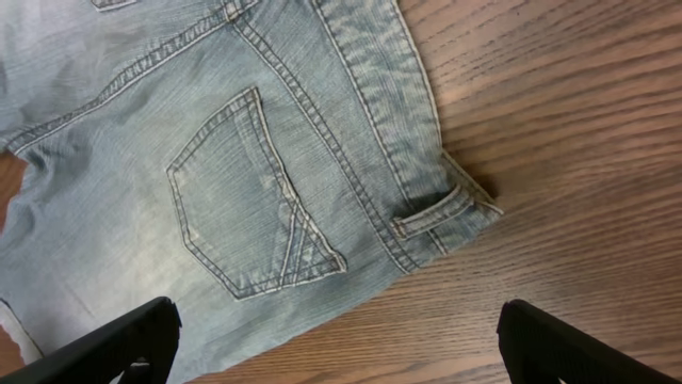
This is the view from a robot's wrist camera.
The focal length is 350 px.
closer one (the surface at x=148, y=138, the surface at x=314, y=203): The surface at x=314, y=203.
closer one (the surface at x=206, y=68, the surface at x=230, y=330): The surface at x=206, y=68.
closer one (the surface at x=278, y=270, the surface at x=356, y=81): The surface at x=356, y=81.
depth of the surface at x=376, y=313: 9.4 inches.
